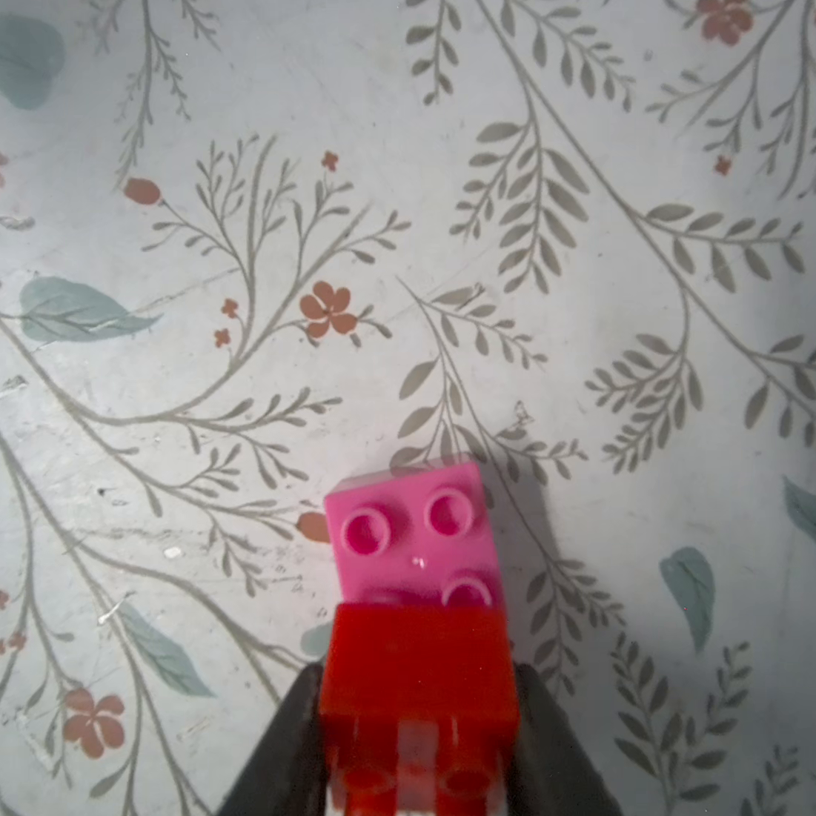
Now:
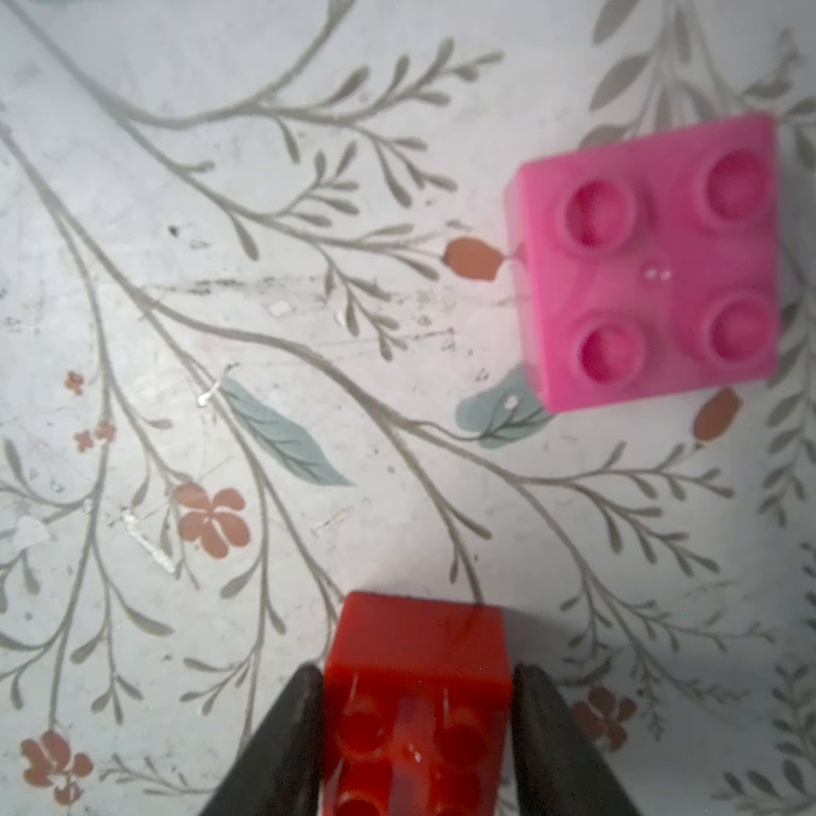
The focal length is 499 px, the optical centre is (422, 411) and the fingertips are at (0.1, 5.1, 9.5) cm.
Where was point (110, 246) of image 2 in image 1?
[51, 499]
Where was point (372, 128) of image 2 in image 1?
[252, 436]
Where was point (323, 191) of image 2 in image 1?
[214, 473]
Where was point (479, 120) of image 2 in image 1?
[325, 437]
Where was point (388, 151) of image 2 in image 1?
[262, 451]
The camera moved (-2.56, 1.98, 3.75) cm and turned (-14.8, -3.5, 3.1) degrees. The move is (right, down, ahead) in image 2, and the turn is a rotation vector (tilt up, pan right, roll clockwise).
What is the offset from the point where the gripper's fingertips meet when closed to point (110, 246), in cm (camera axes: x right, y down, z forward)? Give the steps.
In image 1: (51, 499)
Lens distortion: small, but non-square pixels can throw off triangulation
Depth ≈ 8.8 cm
Right of the camera ≈ -5.5 cm
Down from the camera ≈ -2.7 cm
Offset = (right, down, depth) - fingertips = (-5.5, -2.7, 8.8) - (0.1, 5.1, 9.5) = (-5.6, -7.8, -0.7) cm
Between the fingers? no
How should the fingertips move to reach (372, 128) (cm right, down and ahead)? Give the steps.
In image 1: (252, 436)
Lens distortion: small, but non-square pixels can throw off triangulation
Depth ≈ 8.1 cm
Right of the camera ≈ -0.8 cm
Down from the camera ≈ -4.3 cm
Offset = (right, down, depth) - fingertips = (-0.8, -4.3, 8.1) - (0.1, 5.1, 9.5) = (-0.9, -9.4, -1.4) cm
Between the fingers? no
